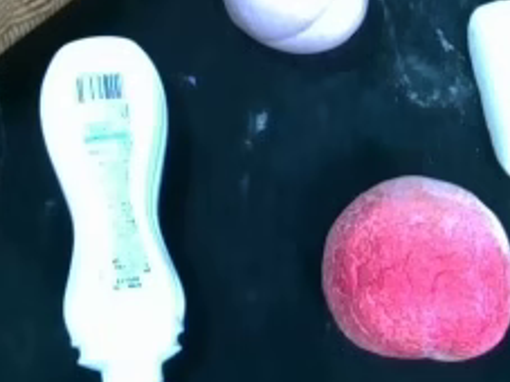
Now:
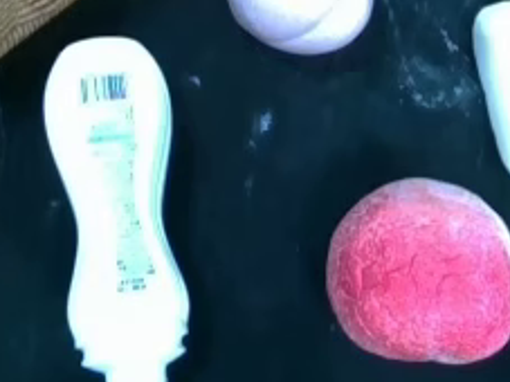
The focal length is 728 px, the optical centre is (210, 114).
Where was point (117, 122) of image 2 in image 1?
[113, 121]
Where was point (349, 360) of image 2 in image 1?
[345, 358]
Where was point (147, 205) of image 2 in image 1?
[142, 204]
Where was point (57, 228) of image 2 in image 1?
[53, 227]
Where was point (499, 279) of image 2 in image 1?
[493, 276]
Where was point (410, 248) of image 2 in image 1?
[404, 245]
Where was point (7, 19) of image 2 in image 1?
[3, 18]
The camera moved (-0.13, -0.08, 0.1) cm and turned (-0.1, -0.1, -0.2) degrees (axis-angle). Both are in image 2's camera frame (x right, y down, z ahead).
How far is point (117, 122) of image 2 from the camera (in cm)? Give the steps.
Match in image 1: (113, 121)
Lens distortion: small
Corrected for the turn = (113, 121) rotated by (0.1, 0.1, 0.2) degrees = (114, 119)
Shift in x = 114 - 117 = -3 px, too small to triangulate
Estimated depth ≈ 27.0 cm
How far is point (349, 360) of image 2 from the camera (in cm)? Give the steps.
Match in image 1: (345, 358)
Lens distortion: small
Corrected for the turn = (345, 358) rotated by (0.1, 0.1, 0.2) degrees = (345, 357)
Shift in x = 345 - 349 = -4 px, too small to triangulate
Estimated depth ≈ 28.6 cm
